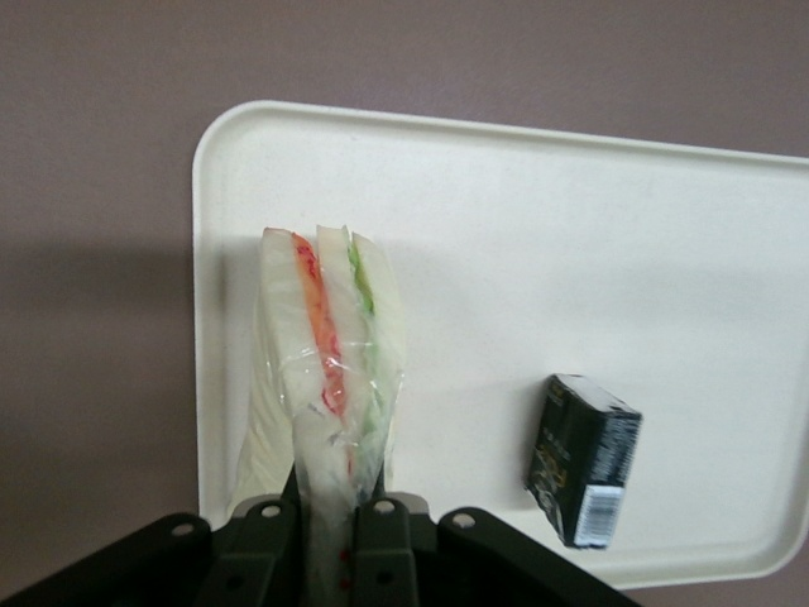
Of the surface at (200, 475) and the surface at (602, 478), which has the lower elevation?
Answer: surface at (200, 475)
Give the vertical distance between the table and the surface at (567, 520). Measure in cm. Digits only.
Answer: 4.9
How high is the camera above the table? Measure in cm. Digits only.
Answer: 25.3
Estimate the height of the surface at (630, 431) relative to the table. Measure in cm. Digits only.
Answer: 5.4
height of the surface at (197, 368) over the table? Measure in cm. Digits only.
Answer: 0.0
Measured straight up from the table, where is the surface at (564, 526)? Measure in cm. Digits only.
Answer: 4.8
